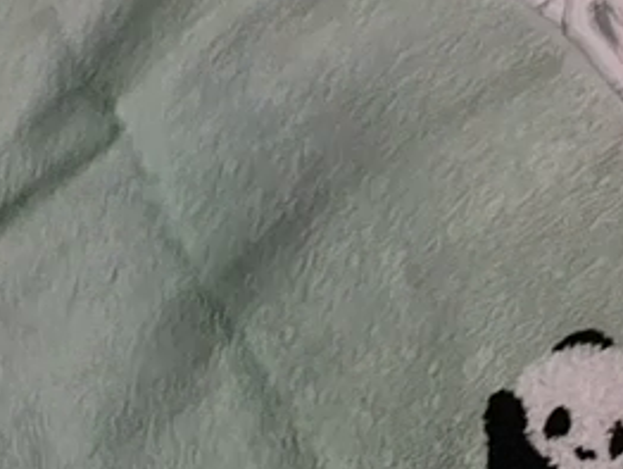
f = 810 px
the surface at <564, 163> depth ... 0.223 m
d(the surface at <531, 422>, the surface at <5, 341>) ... 0.166 m
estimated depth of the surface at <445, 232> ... 0.225 m
